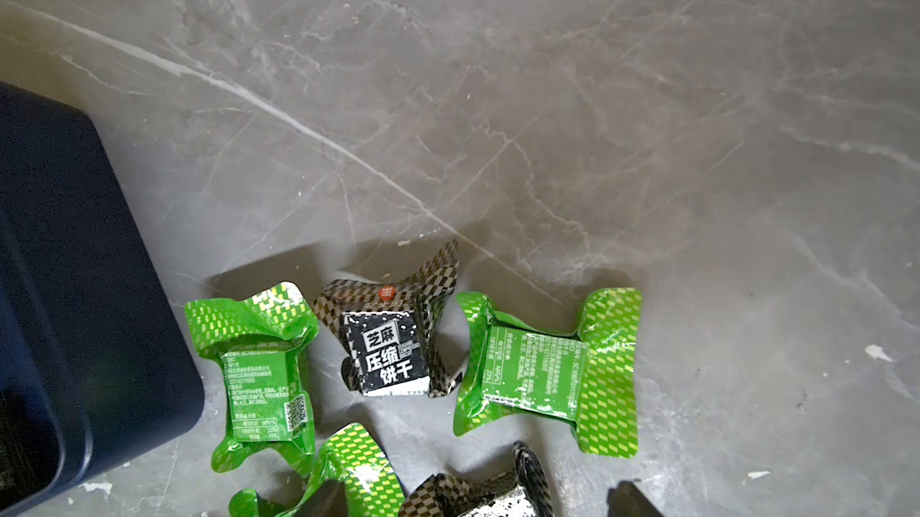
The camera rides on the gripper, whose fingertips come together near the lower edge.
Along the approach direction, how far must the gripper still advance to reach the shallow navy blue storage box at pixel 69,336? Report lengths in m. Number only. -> 0.063
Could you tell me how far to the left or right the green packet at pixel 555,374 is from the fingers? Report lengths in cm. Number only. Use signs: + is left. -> -3.6
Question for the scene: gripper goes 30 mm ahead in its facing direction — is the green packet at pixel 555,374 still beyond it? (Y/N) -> Y
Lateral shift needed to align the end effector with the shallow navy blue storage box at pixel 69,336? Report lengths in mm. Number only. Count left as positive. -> +165
